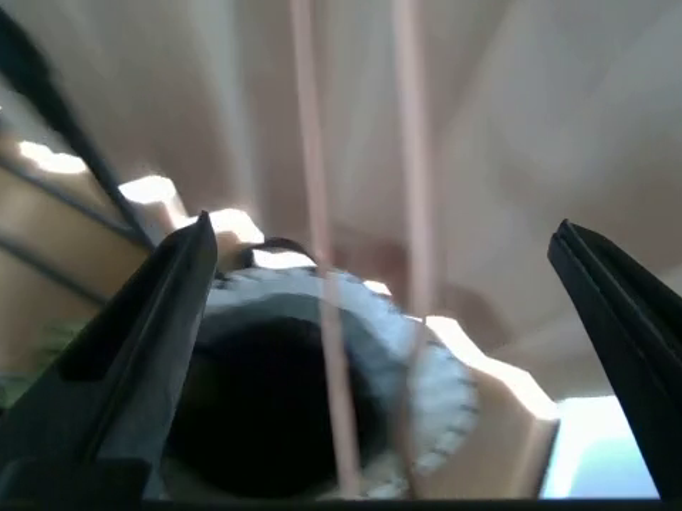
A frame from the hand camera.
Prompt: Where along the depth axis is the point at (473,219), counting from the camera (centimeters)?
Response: I'd say 61.3 centimeters.

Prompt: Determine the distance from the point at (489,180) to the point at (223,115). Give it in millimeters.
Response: I'd say 378 millimeters.

